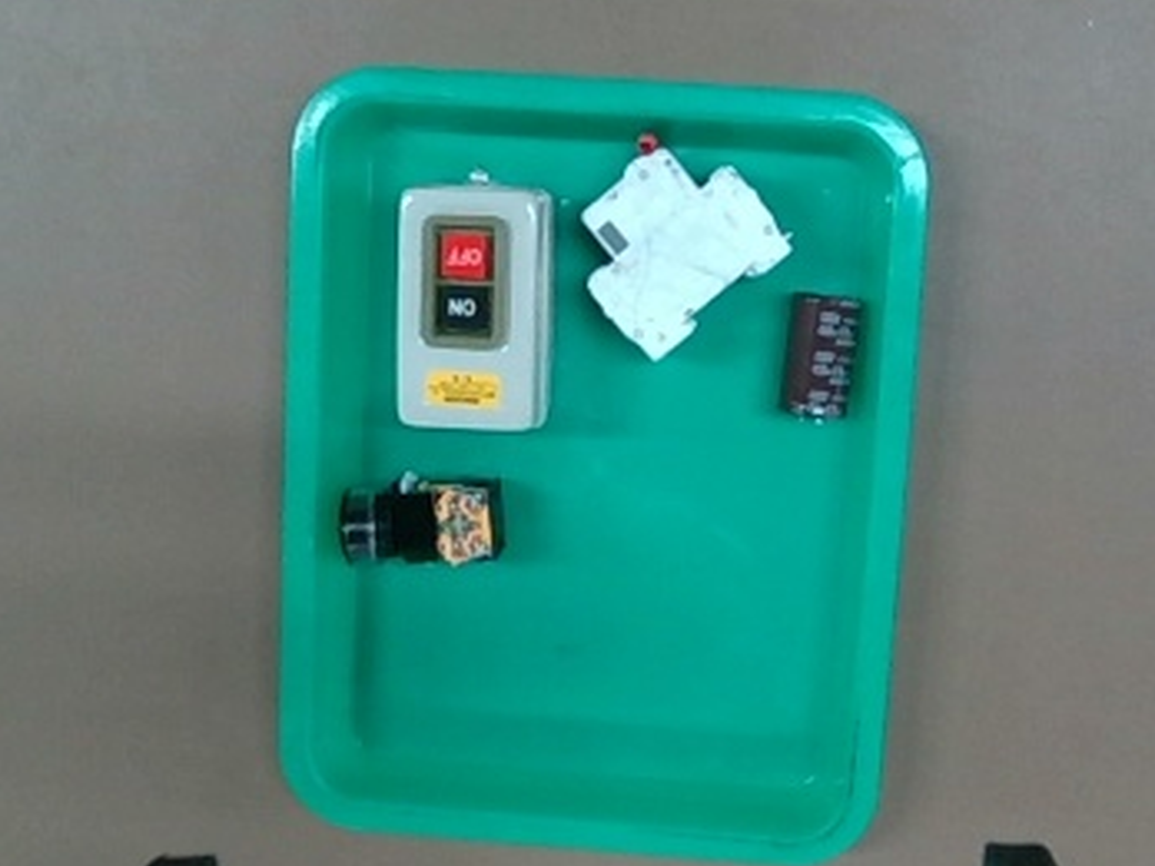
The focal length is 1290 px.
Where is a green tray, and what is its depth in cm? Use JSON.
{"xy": [662, 671], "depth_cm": 58.2}
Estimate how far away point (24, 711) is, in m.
0.602
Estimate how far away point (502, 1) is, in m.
0.549
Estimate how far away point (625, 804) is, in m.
0.575
